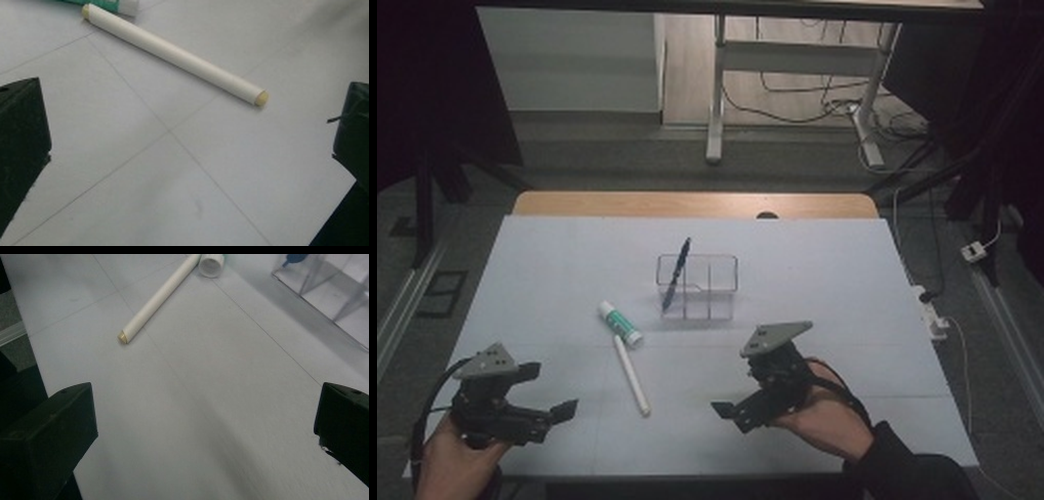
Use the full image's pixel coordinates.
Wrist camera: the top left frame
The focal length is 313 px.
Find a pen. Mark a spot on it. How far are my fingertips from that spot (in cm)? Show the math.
Where the fingertips would meet: pixel (184, 108), depth: about 10.8 cm
Pen: pixel (175, 56), depth: about 22.4 cm
Forward = object depth - fingertip depth = 22.4 - 10.8 = 11.6 cm
Right of the fingertips: about -0.1 cm
Down from the fingertips: about -4.2 cm
Total distance = sqrt(forward^2 + right^2 + down^2) = sqrt(11.6^2 + (-0.1)^2 + (-4.2)^2) = 12.3 cm
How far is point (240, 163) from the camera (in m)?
0.203
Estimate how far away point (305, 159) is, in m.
0.217
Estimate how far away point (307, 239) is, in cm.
19.0
